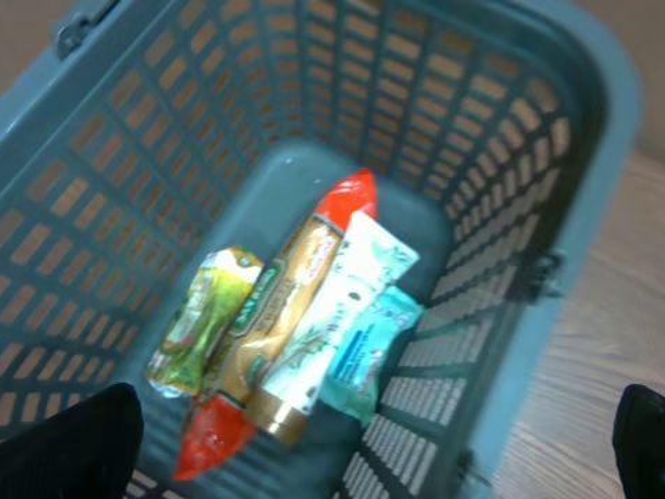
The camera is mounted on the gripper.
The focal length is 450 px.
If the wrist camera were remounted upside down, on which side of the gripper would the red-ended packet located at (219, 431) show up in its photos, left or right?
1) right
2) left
1
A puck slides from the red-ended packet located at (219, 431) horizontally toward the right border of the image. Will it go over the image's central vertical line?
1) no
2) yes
2
